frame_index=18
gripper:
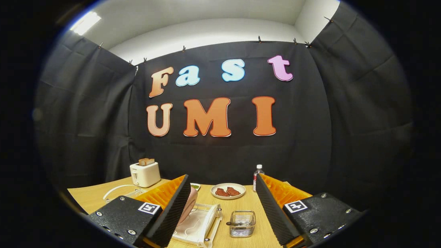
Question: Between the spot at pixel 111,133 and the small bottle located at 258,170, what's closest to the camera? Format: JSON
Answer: {"result": "small bottle located at 258,170"}

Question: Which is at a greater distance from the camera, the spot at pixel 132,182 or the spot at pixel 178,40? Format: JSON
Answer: {"result": "spot at pixel 178,40"}

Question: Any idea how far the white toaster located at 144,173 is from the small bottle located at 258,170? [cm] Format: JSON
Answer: {"result_cm": 63.9}

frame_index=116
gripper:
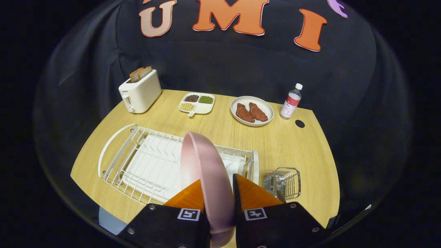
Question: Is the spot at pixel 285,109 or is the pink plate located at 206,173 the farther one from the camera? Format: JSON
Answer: {"result": "spot at pixel 285,109"}

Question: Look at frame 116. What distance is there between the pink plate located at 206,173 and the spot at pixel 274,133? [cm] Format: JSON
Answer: {"result_cm": 44.5}

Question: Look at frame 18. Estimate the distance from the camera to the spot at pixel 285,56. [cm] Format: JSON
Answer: {"result_cm": 84.9}

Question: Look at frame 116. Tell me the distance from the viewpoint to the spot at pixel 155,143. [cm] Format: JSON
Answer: {"result_cm": 40.2}

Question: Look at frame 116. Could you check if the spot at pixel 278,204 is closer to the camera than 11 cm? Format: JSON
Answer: {"result": true}

